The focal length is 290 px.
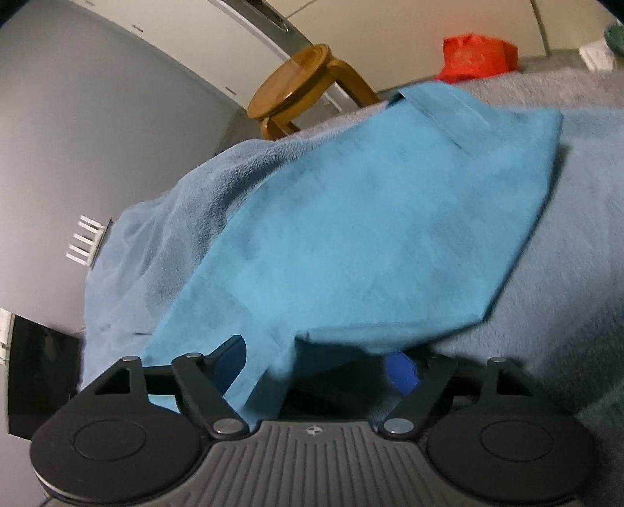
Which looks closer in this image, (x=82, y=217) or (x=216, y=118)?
(x=82, y=217)

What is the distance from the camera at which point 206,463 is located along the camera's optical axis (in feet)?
0.14

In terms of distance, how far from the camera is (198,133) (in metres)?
1.86

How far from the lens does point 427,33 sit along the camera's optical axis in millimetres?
890

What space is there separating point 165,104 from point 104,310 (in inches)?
71.63

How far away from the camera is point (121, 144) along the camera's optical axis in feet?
4.77

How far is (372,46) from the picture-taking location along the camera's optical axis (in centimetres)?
106.8

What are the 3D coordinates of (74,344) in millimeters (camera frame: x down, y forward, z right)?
(416, 1205, -1382)

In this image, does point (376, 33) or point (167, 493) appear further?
point (376, 33)

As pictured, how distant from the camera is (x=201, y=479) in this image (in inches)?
1.56

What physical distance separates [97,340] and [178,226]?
52.6cm

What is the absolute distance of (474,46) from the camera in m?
0.63

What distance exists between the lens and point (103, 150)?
4.510 ft

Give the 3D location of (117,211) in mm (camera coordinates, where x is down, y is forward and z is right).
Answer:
(-375, 1481, -1236)

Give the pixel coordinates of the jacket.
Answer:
(371, 233)

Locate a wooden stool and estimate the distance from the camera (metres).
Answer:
[300, 90], 0.650 metres

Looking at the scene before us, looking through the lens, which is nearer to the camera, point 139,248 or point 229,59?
point 139,248

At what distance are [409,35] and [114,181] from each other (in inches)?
72.42

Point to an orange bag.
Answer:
(479, 54)

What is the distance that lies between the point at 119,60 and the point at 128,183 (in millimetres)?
1021
